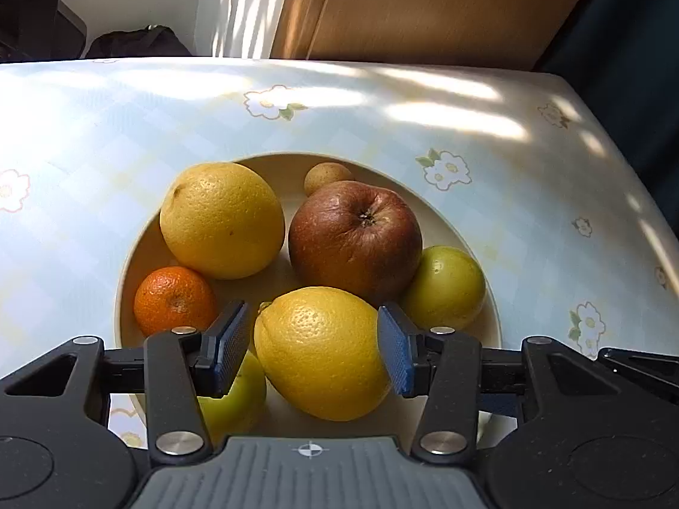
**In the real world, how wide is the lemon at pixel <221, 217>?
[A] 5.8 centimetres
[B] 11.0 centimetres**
[A]

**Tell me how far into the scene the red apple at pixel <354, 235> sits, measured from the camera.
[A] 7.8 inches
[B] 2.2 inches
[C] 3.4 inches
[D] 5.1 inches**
[A]

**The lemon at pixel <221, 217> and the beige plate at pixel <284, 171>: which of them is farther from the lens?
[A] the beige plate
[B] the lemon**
[A]

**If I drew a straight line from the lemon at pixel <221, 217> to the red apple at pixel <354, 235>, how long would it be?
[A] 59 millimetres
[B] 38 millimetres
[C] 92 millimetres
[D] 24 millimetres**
[A]

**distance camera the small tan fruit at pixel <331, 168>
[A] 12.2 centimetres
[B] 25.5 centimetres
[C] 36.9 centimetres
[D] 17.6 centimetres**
[B]

